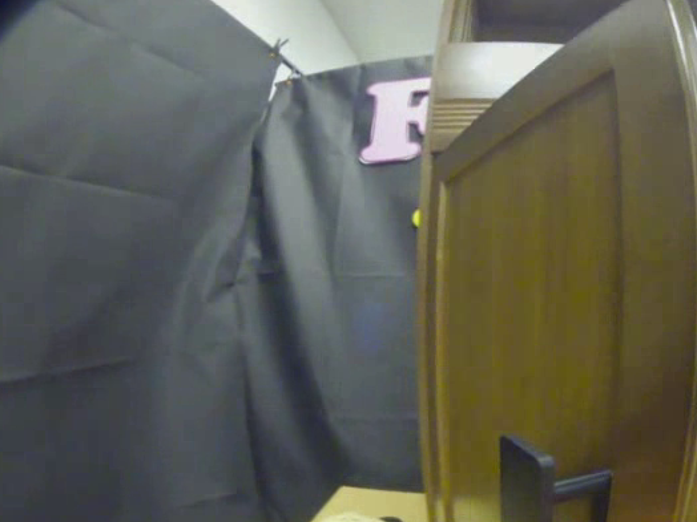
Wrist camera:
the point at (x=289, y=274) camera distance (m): 1.22
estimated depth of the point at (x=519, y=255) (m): 0.24
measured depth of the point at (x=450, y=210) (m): 0.37
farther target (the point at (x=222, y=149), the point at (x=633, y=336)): point at (x=222, y=149)
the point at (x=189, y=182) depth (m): 1.12
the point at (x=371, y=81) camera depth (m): 1.33
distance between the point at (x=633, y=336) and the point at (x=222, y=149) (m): 1.29
